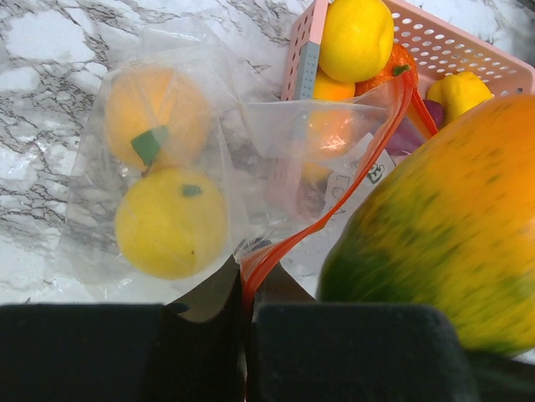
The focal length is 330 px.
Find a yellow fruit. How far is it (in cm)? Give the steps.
Position in the image: (171, 222)
Edge pixels: (114, 223), (227, 223)
Size in the image = 227 - 114 = 113 px
Real size ~ 7.5 cm
Distance from the camera = focal length * real size / size in the image = 330 * 7.5 / 113 = 21.9 cm
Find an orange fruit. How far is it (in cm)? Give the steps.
Position in the image: (155, 109)
Edge pixels: (157, 65), (157, 166)
Size in the image = 166 - 65 = 101 px
Real size ~ 7.0 cm
Distance from the camera = focal length * real size / size in the image = 330 * 7.0 / 101 = 22.9 cm
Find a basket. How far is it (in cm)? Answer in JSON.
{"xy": [435, 42], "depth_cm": 33.8}
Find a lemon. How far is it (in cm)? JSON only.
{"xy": [355, 38], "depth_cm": 25.5}
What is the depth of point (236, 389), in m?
0.072
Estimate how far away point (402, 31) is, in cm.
32.6
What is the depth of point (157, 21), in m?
0.287
